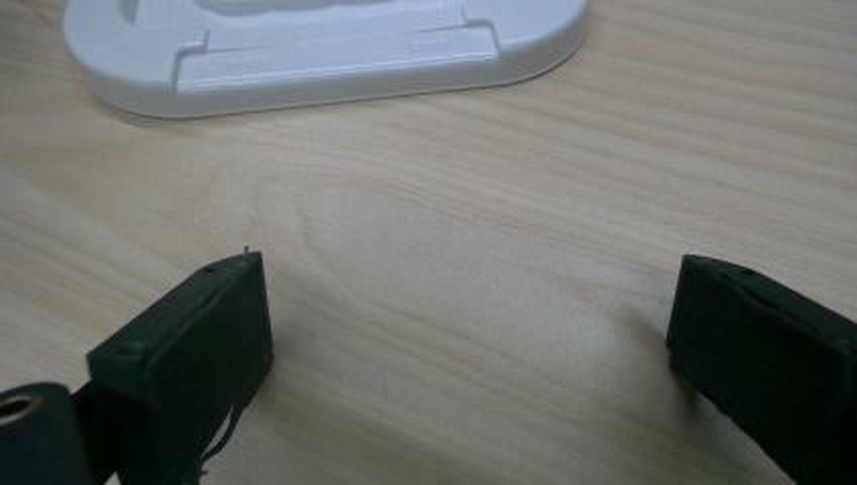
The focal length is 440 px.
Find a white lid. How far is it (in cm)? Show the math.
Pixel: (180, 57)
Edges: (75, 58), (564, 58)
Size in pixels = 564 - 75 = 489 px
True size ≈ 14.4 cm
Distance = focal length × true size / size in pixels = 440 × 14.4 / 489 = 13.0 cm
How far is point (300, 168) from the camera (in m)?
0.121
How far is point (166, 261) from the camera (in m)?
0.108
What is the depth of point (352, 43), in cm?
13.1
